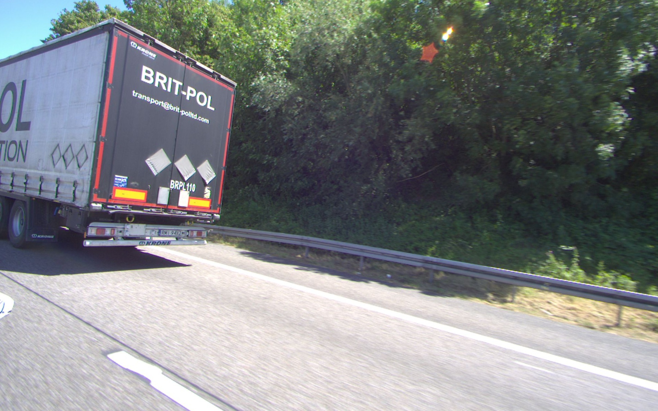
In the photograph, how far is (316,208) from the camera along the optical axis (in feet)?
52.1

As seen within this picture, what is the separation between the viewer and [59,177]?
231 inches

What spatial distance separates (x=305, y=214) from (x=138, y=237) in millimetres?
10404

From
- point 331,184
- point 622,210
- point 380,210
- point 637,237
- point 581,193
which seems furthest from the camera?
point 331,184

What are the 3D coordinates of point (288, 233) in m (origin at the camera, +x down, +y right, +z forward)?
(0.70, -1.69, 13.44)

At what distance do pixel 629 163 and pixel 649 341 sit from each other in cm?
886

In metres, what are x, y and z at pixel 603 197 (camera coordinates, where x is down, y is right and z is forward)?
(-0.65, 10.80, 13.38)

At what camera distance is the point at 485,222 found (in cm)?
1230

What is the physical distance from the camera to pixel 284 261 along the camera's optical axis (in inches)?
400

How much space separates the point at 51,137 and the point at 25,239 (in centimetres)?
216

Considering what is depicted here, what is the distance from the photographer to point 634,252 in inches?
371

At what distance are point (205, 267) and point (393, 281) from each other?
480 centimetres

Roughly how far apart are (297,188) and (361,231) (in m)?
4.34

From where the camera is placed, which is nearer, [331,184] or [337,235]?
[337,235]

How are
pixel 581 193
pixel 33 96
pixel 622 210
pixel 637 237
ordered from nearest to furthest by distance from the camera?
pixel 33 96 < pixel 637 237 < pixel 622 210 < pixel 581 193

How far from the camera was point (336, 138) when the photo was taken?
13.2 m

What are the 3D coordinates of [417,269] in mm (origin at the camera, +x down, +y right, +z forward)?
(1692, 2813, 10942)

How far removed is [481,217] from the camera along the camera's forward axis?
13.5 metres

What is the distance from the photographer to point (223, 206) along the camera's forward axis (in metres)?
6.21

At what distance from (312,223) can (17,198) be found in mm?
9103

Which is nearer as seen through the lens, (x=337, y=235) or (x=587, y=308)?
(x=587, y=308)

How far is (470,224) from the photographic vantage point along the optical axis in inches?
479

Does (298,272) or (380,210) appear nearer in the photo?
(298,272)
